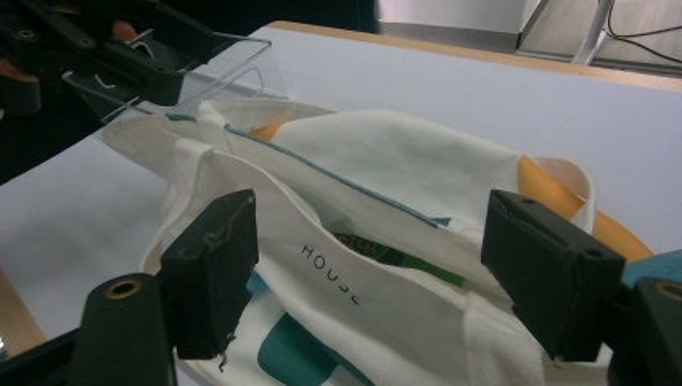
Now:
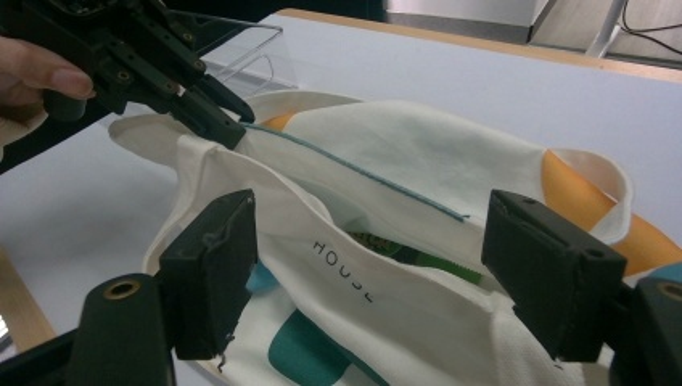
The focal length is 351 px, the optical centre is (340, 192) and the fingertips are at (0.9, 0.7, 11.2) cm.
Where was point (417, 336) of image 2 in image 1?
[398, 335]
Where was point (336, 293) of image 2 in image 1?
[324, 296]
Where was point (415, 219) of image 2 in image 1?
[396, 223]
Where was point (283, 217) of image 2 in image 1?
[274, 220]
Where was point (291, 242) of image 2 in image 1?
[281, 246]
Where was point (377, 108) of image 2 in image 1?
[362, 117]
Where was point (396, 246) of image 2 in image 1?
[380, 250]
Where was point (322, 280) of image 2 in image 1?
[310, 283]
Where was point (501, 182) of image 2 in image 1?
[480, 186]
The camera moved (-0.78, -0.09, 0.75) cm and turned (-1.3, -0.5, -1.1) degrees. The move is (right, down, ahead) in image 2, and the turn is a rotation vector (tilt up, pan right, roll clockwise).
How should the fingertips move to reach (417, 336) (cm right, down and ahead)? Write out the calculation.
Same point in image 1: (398, 335)
Lens distortion: small
Without the rotation = (398, 335) rotated by (1.3, 0.5, 1.1) degrees = (398, 327)
Shift in x = 398 - 417 = -19 px
Pixels from centre = 398 - 340 = 58 px
Depth = (focal length × move right - pixels from centre × move ahead) / shift = (351 × (-0.78) - 58 × 0.75) / (-19) = (-273.78 - 43.5) / (-19) = -317.28 / (-19) = 16.7 cm
Right of the camera = (x - centre x) × depth / focal length = (417 - 340) × 16.7 / 351 = 3.7 cm
Down from the camera = (y - centre y) × depth / focal length = (336 - 192) × 16.7 / 351 = 6.9 cm
Offset = (right, down, depth) - fingertips = (3.7, 6.9, 16.7) - (0.9, 0.7, 11.2) = (2.8, 6.2, 5.5) cm
Between the fingers? no
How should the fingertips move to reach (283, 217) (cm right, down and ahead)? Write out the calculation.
Same point in image 1: (274, 220)
Lens distortion: small
Without the rotation = (274, 220) rotated by (1.3, 0.5, 1.1) degrees = (277, 211)
Shift in x = 277 - 283 = -6 px, too small to triangulate
Estimated depth ≈ 19.0 cm
Right of the camera = (x - centre x) × depth / focal length = (283 - 340) × 19.0 / 351 = -3.1 cm
Down from the camera = (y - centre y) × depth / focal length = (217 - 192) × 19.0 / 351 = 1.4 cm
Offset = (right, down, depth) - fingertips = (-3.1, 1.4, 19.0) - (0.9, 0.7, 11.2) = (-4.0, 0.7, 7.8) cm
Between the fingers? no
